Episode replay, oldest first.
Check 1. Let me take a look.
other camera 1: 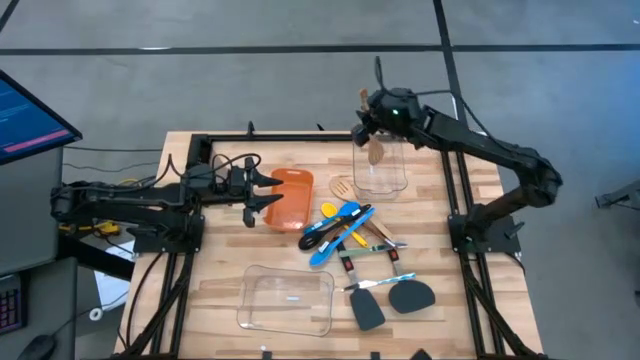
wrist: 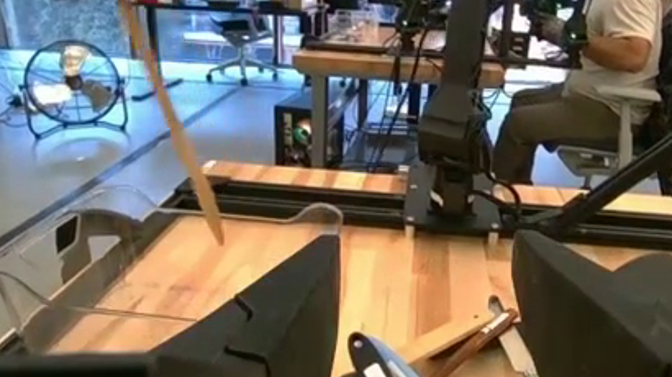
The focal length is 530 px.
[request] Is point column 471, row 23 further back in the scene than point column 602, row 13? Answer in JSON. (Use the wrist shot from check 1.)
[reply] {"answer": false}
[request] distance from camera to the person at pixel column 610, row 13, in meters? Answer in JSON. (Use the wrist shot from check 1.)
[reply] {"answer_m": 1.86}
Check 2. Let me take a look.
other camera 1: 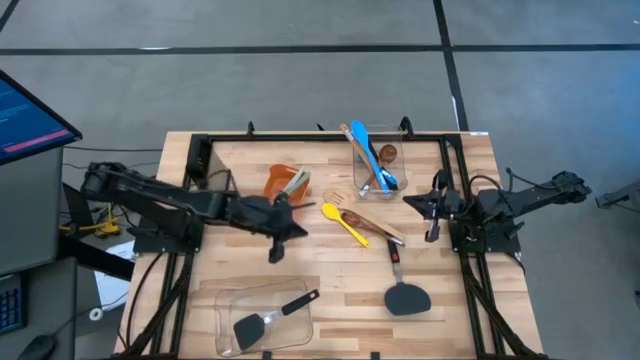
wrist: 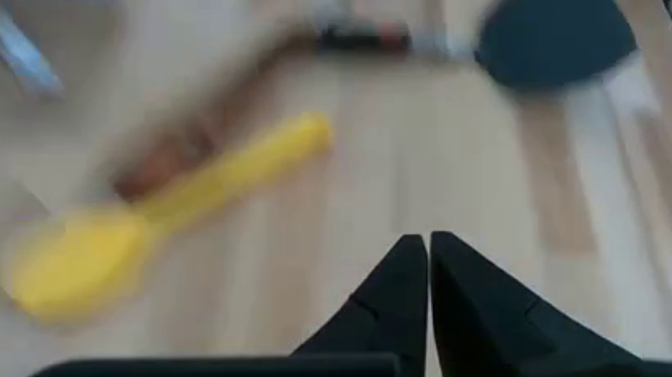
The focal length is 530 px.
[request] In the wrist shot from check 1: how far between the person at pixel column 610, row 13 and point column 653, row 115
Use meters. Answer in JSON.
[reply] {"answer_m": 0.44}
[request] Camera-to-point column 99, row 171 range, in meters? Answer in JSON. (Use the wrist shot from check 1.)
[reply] {"answer_m": 3.07}
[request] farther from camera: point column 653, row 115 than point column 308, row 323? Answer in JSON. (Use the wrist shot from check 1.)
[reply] {"answer": true}
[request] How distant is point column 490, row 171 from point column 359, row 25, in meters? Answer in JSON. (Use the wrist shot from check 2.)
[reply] {"answer_m": 0.15}
